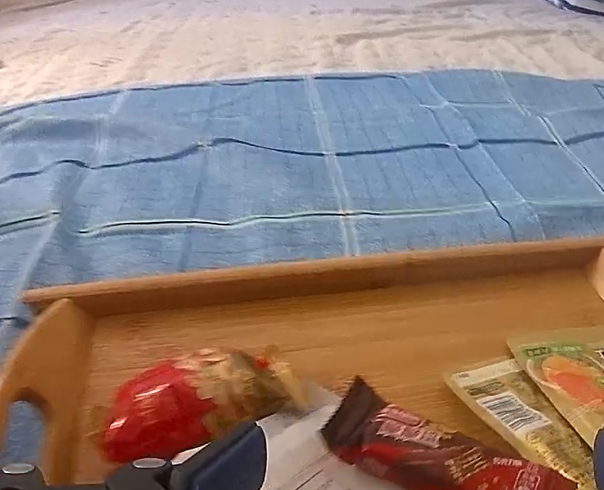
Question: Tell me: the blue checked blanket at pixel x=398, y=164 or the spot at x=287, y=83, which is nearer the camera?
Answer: the blue checked blanket at pixel x=398, y=164

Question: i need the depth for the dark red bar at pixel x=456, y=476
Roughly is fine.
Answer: 8 inches

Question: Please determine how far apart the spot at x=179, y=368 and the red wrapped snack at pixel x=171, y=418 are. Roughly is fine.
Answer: 1 inch

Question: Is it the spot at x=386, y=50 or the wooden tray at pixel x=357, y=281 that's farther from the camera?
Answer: the spot at x=386, y=50

